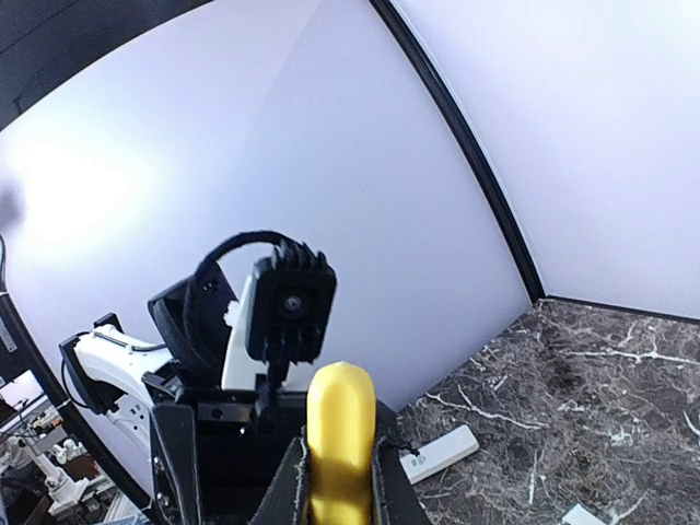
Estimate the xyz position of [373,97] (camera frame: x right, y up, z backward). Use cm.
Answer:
(7.1, 34.3, -72.5)

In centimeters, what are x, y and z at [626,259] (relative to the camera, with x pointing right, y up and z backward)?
(50.8, 0.6, -53.1)

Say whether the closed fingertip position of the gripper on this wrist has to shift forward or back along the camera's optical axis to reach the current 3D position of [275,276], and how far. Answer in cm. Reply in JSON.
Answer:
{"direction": "forward", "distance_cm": 6.4}

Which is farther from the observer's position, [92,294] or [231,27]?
[231,27]

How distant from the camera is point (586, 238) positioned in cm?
60.4

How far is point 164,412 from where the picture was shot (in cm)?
14.6

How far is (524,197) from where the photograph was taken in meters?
0.72

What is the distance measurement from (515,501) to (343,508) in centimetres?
44.0

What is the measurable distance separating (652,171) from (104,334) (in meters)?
0.78

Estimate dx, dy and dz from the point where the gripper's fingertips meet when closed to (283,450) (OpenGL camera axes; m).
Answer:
(-0.030, -0.046, -0.085)

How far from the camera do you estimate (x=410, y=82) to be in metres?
0.75

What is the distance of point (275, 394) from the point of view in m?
0.18

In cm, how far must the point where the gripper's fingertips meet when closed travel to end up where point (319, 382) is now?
2.5

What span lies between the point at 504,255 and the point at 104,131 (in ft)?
2.93

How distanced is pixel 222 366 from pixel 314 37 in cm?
70.7

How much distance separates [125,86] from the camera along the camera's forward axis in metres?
0.60

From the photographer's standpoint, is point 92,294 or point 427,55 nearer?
point 92,294

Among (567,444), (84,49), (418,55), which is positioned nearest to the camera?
(567,444)

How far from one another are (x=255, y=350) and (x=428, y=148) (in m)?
0.69

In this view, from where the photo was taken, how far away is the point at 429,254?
761 millimetres

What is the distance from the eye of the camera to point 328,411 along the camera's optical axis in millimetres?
82

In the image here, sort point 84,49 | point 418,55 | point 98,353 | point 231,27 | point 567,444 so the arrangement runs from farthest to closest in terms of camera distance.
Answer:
point 84,49 → point 418,55 → point 231,27 → point 567,444 → point 98,353

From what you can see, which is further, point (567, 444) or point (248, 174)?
point (248, 174)

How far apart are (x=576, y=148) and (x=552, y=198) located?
13.7cm

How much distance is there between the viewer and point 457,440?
1.683ft

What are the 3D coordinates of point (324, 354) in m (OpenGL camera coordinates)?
(-0.029, -0.177, -0.709)

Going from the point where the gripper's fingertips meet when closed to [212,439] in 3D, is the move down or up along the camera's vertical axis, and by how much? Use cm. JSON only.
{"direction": "down", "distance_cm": 3.9}
